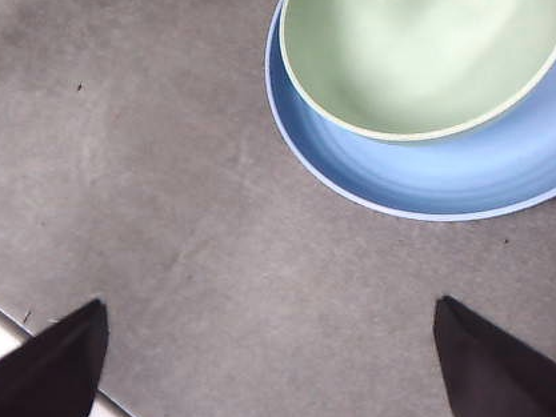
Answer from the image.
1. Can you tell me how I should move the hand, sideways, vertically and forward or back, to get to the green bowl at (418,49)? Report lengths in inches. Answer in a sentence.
I'd say 3.3 inches to the right, 0.5 inches up and 9.5 inches forward.
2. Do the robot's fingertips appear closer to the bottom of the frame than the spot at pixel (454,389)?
No.
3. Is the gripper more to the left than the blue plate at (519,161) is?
yes
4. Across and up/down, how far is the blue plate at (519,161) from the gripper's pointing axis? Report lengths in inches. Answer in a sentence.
The alignment correction needed for the blue plate at (519,161) in the end effector's frame is 4.9 inches to the right and 1.3 inches down.
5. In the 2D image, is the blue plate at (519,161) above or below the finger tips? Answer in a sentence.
In the 2D image, the blue plate at (519,161) is above the finger tips.
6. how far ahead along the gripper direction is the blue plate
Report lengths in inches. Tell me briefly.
About 7.1 inches along the axis.
